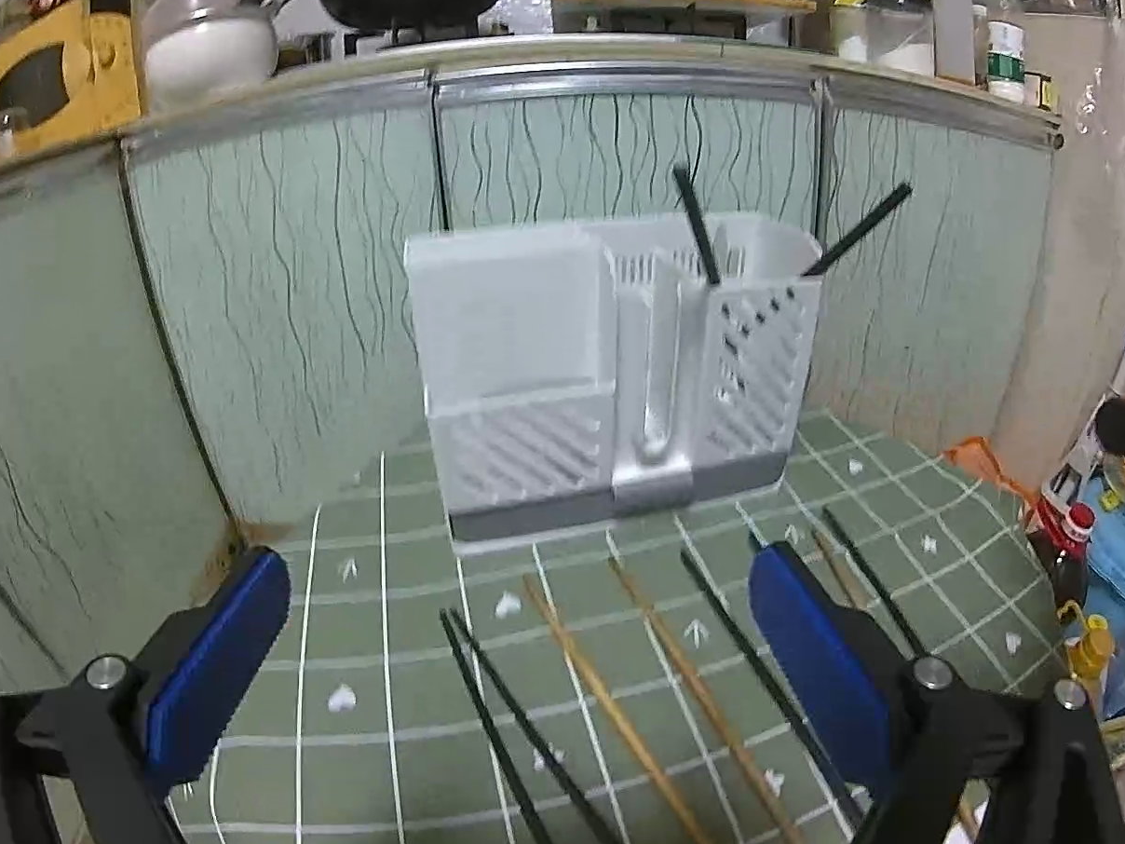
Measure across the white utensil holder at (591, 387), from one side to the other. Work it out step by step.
True size ≈ 18.6 cm
Opposite edges: (609, 220), (638, 511)
Size in pixels = √((638 − 609)² + (511 − 220)²) = 292 px
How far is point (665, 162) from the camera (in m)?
0.593
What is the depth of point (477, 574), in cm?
34.0
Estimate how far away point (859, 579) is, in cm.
30.2
